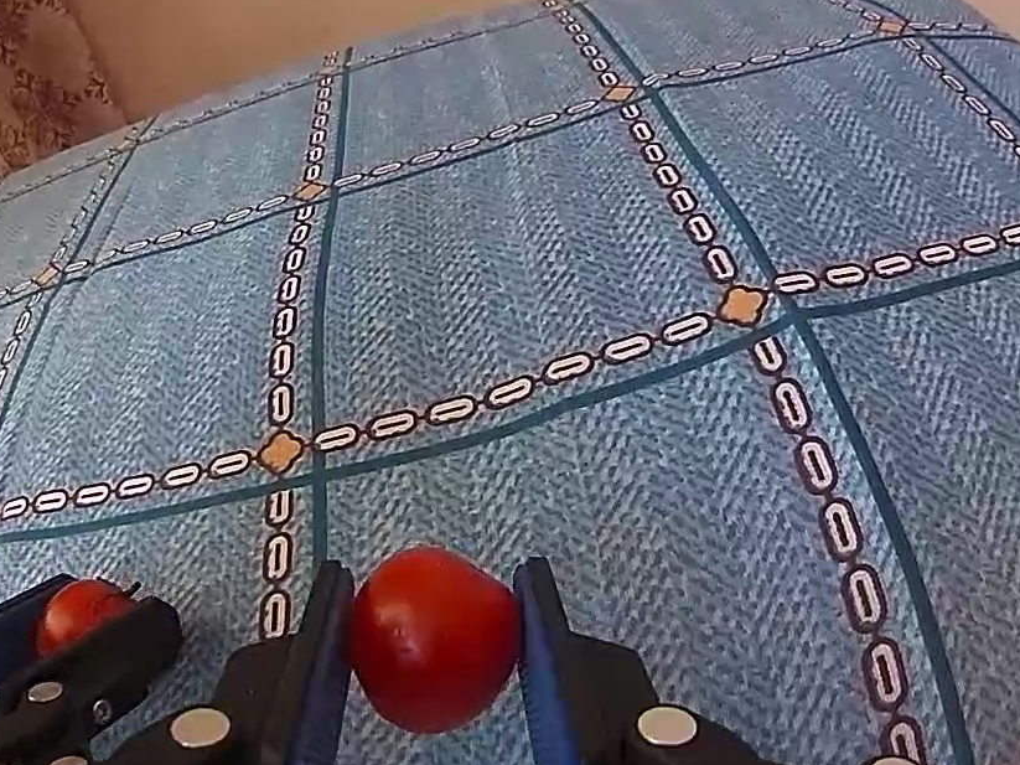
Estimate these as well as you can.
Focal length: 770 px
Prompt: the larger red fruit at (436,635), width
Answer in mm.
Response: Probably around 26 mm.

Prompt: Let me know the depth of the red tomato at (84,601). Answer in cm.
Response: Maybe 15.9 cm.

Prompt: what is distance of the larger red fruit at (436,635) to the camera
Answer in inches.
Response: That's 4.2 in.

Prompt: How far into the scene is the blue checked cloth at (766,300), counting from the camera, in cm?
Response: Looks like 17.9 cm.

